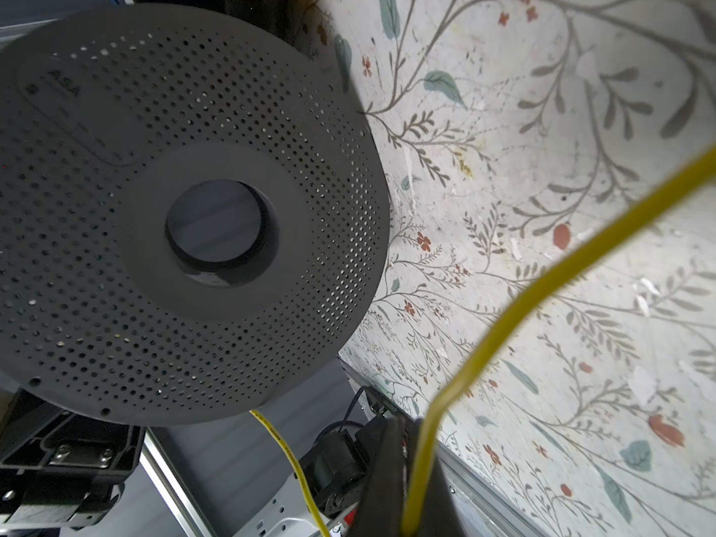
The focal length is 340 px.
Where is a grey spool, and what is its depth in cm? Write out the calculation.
Location: (141, 101)
Endpoints: (167, 5), (167, 424)
Span in pixels = 424 - 5 = 419 px
Real span ≈ 19.6 cm
Depth = focal length × real span / span in pixels = 340 × 19.6 / 419 = 15.9 cm
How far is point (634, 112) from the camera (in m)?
0.092
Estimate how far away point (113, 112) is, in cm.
14.9
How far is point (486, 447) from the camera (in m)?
0.282
